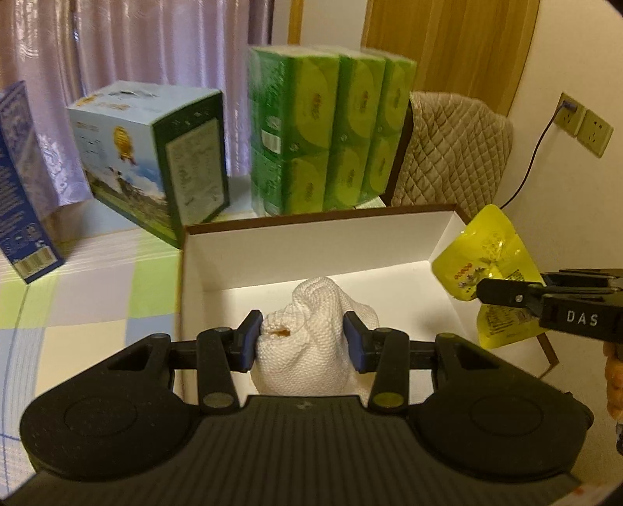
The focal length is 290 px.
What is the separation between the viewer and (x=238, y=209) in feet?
1.57

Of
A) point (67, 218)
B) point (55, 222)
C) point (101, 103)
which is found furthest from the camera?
point (67, 218)

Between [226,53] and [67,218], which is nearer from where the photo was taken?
[67,218]

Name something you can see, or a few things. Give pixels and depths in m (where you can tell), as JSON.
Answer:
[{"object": "checked tablecloth", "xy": [97, 280], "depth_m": 0.347}, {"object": "dark blue carton", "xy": [19, 187]}, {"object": "crumpled white cloth", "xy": [311, 338], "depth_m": 0.125}, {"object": "yellow packet", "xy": [486, 253], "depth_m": 0.188}, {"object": "box stand green tissue packs", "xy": [326, 132], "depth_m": 0.358}]

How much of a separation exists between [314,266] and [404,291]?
136 mm

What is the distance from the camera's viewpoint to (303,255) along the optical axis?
0.35m

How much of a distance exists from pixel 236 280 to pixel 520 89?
851mm

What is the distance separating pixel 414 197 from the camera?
61.5 centimetres

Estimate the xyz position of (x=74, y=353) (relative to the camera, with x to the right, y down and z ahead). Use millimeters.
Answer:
(-295, 137, 268)

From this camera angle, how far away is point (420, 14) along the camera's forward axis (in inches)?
15.03

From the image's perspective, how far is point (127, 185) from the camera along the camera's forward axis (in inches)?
14.31

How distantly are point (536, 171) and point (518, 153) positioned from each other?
7.9 cm

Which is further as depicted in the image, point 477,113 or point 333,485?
point 477,113

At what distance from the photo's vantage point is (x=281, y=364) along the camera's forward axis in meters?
0.12

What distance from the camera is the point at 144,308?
332 mm

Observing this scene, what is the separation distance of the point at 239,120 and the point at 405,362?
129.6 centimetres

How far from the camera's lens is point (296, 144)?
344 millimetres

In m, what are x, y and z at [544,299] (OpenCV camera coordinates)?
(0.140, 0.031, 0.125)
